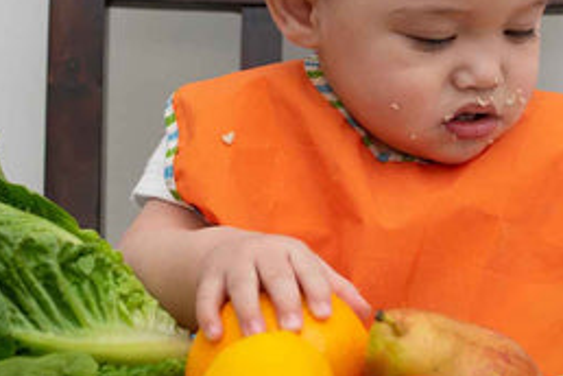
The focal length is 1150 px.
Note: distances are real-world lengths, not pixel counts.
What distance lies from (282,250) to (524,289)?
30cm

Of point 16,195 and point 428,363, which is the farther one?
point 16,195

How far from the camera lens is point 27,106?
118 cm

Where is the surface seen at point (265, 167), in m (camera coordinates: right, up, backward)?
(-0.01, 0.02, -0.94)

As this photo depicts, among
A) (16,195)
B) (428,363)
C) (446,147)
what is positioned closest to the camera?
(428,363)

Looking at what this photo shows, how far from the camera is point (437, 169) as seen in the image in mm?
929

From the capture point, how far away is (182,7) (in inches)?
41.6

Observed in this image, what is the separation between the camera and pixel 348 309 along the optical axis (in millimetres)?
673

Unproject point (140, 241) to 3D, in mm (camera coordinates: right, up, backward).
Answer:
(-108, -41, -890)

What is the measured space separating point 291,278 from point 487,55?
0.82 ft

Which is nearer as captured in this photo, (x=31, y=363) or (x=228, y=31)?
(x=31, y=363)

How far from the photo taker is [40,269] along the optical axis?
669 millimetres

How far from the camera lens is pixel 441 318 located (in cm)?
62

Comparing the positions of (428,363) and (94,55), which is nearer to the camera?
(428,363)

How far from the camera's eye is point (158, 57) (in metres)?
1.18

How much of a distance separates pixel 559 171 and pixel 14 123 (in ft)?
1.84

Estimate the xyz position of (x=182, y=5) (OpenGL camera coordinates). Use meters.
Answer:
(-0.09, 0.17, -1.05)

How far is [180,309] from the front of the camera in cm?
83

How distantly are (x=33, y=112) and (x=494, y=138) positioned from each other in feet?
1.64

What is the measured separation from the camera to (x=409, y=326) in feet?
1.99

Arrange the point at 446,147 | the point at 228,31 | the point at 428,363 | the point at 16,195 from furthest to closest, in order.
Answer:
the point at 228,31 → the point at 446,147 → the point at 16,195 → the point at 428,363

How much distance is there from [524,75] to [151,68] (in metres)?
0.46

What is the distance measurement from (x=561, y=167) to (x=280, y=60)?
0.27 m
